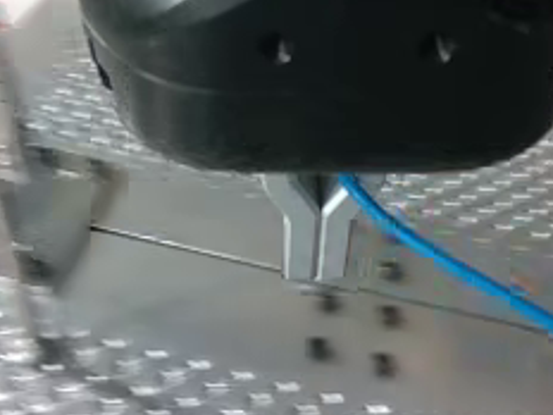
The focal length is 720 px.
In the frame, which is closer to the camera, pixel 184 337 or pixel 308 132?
pixel 308 132

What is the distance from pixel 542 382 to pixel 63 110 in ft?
1.040

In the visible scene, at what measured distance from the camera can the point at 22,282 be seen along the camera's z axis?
0.289 meters

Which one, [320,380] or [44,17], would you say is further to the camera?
[44,17]

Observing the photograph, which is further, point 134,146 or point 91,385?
point 134,146

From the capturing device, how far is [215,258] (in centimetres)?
37.5

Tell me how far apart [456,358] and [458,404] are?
25mm

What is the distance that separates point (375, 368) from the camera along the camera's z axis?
333 mm

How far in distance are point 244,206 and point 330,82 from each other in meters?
0.327

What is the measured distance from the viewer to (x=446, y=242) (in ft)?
1.315

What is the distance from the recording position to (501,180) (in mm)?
446

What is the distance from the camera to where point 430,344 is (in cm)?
34.7

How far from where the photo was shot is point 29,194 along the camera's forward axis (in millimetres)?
391

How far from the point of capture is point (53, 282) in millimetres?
352

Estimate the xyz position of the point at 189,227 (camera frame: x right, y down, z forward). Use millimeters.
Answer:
(-47, 11, 389)

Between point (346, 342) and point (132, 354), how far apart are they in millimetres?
100

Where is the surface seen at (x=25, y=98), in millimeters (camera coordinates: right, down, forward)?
(-160, -69, 461)

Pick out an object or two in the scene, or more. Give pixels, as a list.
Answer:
- blue cable (523,308)
